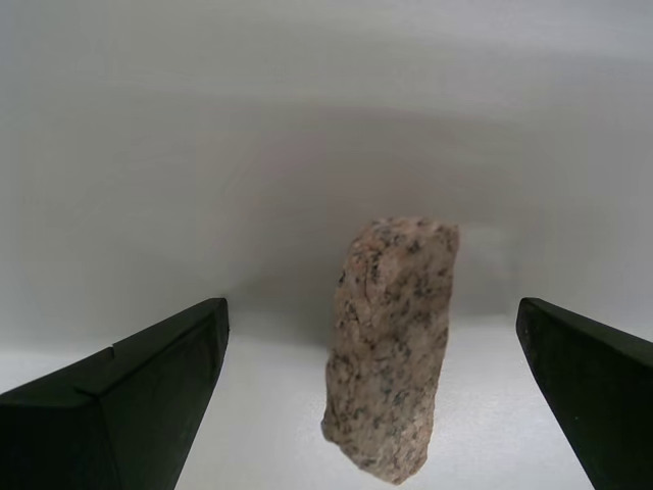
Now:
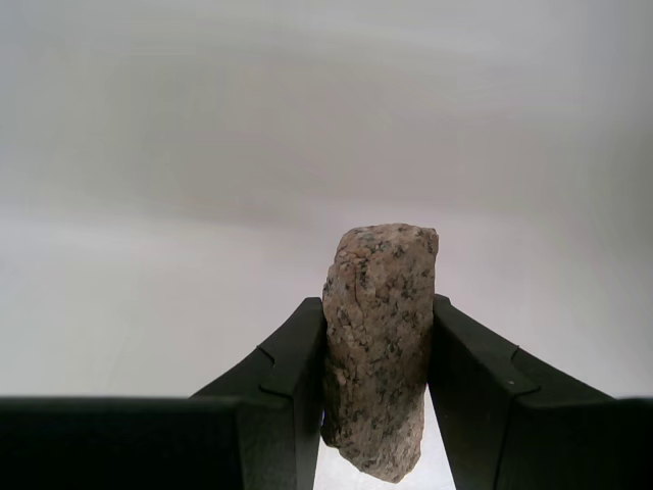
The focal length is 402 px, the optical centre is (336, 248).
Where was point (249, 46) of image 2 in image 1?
out of view
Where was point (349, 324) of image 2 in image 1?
moved
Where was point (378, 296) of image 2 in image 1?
moved
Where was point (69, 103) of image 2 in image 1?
out of view
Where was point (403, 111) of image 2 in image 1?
out of view
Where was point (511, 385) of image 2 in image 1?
on the gripper
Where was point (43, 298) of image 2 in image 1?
out of view
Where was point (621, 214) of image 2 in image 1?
out of view
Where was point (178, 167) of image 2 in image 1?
out of view
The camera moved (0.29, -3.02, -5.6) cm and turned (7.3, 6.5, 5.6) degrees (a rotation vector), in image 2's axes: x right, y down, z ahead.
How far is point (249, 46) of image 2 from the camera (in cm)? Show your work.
Match in image 1: out of view, so can't triangulate
Depth by eye ≈ 19.1 cm
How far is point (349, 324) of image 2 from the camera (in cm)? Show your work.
Match in image 1: it moved, so can't triangulate
Depth by eye ≈ 8.0 cm
